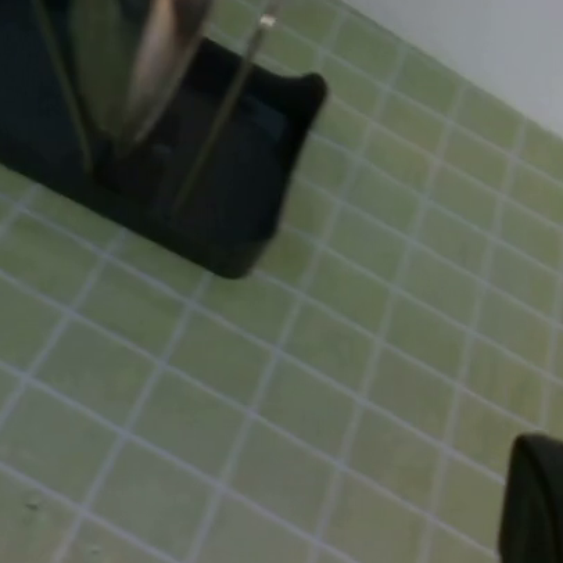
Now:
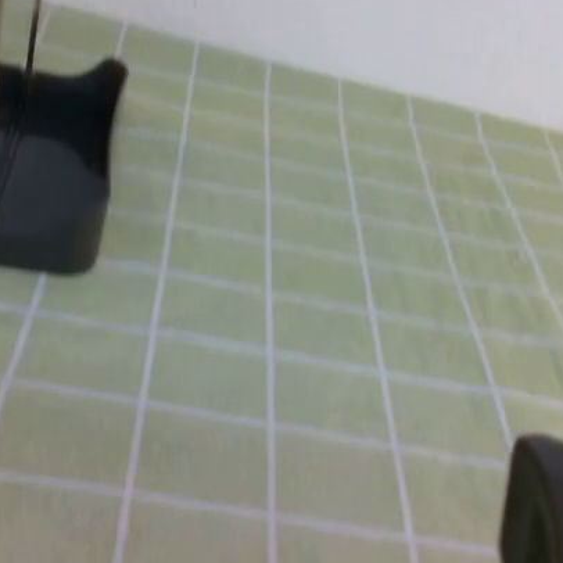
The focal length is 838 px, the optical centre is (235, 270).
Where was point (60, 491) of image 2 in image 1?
[174, 468]
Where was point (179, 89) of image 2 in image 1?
[375, 99]
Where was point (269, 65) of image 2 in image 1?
[463, 89]
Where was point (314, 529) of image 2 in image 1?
[342, 557]
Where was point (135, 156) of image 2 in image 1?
[314, 167]
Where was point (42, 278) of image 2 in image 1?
[206, 275]
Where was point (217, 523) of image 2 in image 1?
[274, 529]
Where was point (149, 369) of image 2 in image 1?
[264, 384]
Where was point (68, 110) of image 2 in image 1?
[273, 110]
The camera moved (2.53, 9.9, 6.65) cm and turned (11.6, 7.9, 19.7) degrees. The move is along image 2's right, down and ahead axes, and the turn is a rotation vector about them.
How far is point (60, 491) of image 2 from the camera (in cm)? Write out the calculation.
Match in image 1: (174, 468)
Lens distortion: small
Without the rotation = (174, 468) rotated by (-11.6, -7.9, -19.7) degrees = (157, 691)
Parallax in y = 691 - 491 = 200 px
Pixels from centre = 691 - 270 = 421 px
Depth = (focal length * move down - pixels from centre * move ahead) / parallax = (838 * 9.9 - 421 * 6.65) / 200 = (8296.2 - 2799.65) / 200 = 5496.55 / 200 = 27.5 cm
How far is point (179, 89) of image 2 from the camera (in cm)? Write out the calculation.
Match in image 1: (375, 99)
Lens distortion: small
Without the rotation = (375, 99) rotated by (-11.6, -7.9, -19.7) degrees = (223, 252)
Parallax in y = 252 - 89 = 163 px
Pixels from centre = 252 - 270 = -18 px
Depth = (focal length * move down - pixels from centre * move ahead) / parallax = (838 * 9.9 - (-18) * 6.65) / 163 = (8296.2 - (-119.7)) / 163 = 8415.9 / 163 = 51.6 cm
